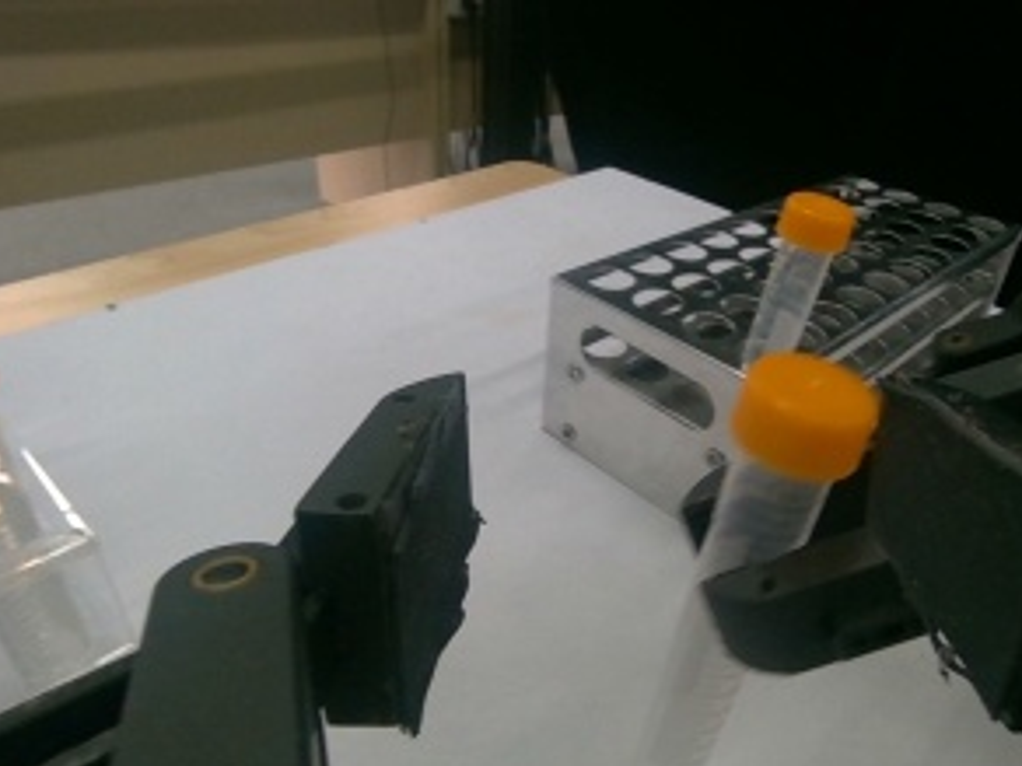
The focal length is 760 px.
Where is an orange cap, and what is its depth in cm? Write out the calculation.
Position in the image: (810, 403)
Opposite edges: (743, 392), (866, 441)
Size in pixels = sqrt((866 - 743)**2 + (441 - 392)**2) = 132 px
True size ~ 1.9 cm
Distance from the camera = focal length * true size / size in pixels = 760 * 1.9 / 132 = 10.9 cm
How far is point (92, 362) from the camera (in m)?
0.341
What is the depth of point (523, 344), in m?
0.392
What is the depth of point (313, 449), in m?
0.309
